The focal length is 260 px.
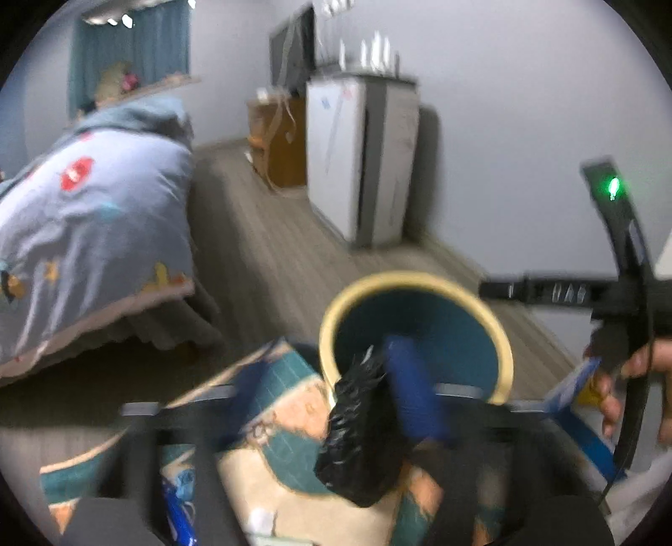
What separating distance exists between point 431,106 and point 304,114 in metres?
0.648

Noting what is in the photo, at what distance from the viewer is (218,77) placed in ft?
6.055

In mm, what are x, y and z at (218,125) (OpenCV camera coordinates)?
(-1265, -1627, 2213)

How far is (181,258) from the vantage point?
322 millimetres

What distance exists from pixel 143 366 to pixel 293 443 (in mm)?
534

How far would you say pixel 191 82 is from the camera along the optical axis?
1.751 meters

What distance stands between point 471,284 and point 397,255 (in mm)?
284

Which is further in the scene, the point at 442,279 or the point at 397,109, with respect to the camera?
the point at 442,279

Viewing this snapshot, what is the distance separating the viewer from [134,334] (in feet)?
1.260

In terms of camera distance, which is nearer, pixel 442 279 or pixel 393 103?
pixel 393 103

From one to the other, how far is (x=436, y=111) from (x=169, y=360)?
106.3 centimetres

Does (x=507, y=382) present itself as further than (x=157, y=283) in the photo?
No

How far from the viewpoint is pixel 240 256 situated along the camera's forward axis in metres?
0.873

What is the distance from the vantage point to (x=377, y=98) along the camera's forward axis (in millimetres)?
582

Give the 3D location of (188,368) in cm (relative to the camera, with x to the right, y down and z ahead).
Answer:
(-35.9, 22.0, 52.6)

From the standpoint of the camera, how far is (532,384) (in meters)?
0.497

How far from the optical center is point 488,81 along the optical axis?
456 millimetres

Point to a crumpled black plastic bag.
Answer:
[357, 437]
